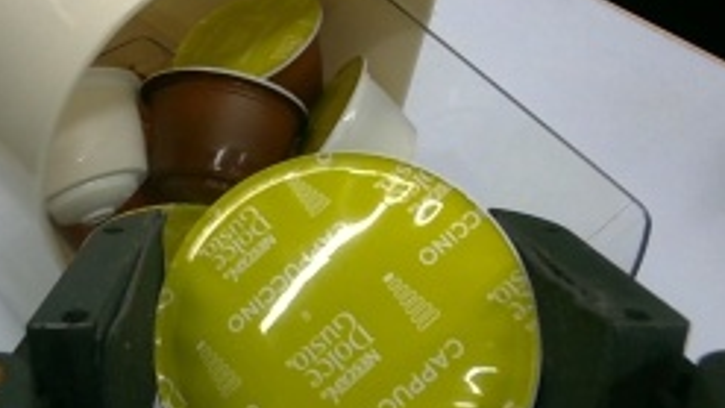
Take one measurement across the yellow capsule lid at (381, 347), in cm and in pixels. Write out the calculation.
Physical size ≈ 5.1 cm
Edge pixels: (157, 347), (538, 347)
Size in pixels = 538 - 157 = 381 px
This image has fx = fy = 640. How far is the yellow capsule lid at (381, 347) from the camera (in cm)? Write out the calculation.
Distance from the camera = focal length · physical size / size in pixels = 640 · 5.1 / 381 = 8.6 cm
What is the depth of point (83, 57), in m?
0.110
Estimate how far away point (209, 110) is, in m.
0.178
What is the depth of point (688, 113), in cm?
42.6
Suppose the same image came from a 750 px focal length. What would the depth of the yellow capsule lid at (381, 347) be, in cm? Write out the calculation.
Distance from the camera = focal length · physical size / size in pixels = 750 · 5.1 / 381 = 10.0 cm
